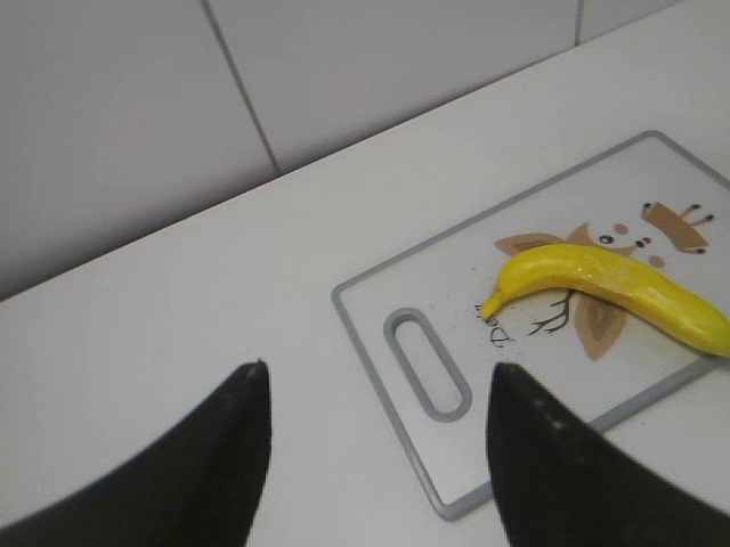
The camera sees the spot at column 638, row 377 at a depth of 42.1 centimeters.
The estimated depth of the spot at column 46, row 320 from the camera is 60.7 centimeters.
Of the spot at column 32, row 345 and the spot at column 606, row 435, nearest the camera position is the spot at column 606, row 435.
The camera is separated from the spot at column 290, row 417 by 47.1 centimeters.
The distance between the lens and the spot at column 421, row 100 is 67.1 centimeters.
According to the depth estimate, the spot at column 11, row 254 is 63.0 centimeters from the camera.
